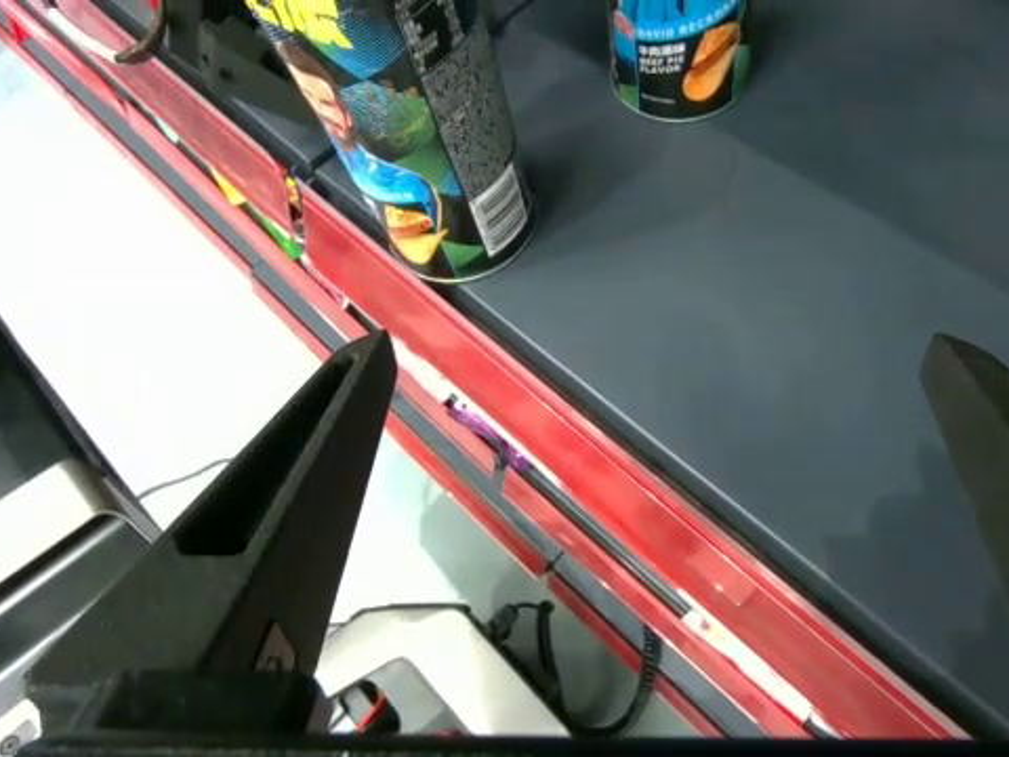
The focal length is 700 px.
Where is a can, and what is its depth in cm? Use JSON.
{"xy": [387, 59], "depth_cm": 19.9}
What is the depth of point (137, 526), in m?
0.418
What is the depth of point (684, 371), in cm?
26.6
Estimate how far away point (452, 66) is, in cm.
21.3
